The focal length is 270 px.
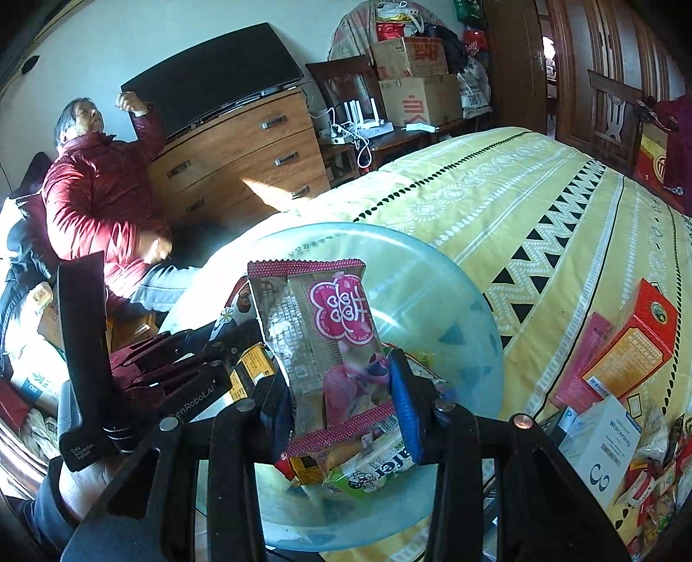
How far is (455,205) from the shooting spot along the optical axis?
0.519m

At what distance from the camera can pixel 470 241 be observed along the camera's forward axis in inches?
17.42

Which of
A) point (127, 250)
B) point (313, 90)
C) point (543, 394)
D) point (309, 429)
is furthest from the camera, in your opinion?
point (313, 90)

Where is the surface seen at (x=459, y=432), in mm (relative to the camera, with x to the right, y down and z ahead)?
(34, 43, 66)

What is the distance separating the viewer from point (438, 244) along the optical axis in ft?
1.487

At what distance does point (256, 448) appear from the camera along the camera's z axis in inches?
2.68

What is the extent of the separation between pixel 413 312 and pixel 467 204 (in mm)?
320

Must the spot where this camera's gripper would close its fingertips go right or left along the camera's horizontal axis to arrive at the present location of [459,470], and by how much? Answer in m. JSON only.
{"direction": "right", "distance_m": 0.028}

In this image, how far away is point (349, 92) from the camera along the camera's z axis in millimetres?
1268

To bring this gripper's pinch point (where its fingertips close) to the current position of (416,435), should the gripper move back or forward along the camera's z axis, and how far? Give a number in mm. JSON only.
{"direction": "back", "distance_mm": 56}

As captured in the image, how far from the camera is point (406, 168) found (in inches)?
26.04

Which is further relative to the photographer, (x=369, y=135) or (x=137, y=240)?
(x=369, y=135)

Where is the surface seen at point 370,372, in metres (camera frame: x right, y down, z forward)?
(0.013, 0.042, 0.128)

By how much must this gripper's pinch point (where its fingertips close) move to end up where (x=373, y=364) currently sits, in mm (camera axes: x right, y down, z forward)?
(13, 2, 0)

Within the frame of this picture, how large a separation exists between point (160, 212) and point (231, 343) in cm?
77.8

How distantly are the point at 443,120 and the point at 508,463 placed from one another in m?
1.705

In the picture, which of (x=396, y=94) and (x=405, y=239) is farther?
(x=396, y=94)

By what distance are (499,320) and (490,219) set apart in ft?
0.797

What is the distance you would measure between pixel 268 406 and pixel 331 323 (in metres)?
0.057

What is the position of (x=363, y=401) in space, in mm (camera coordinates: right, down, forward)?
(9, 57, 124)

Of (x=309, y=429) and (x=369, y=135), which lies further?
(x=369, y=135)

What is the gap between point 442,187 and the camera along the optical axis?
1.899 ft

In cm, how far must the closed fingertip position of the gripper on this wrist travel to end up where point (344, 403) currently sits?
2.2

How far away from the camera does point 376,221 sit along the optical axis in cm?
53.5

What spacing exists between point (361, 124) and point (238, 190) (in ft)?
2.422

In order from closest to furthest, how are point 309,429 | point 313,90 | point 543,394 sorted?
point 309,429 → point 543,394 → point 313,90

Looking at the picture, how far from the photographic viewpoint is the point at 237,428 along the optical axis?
6.8 centimetres
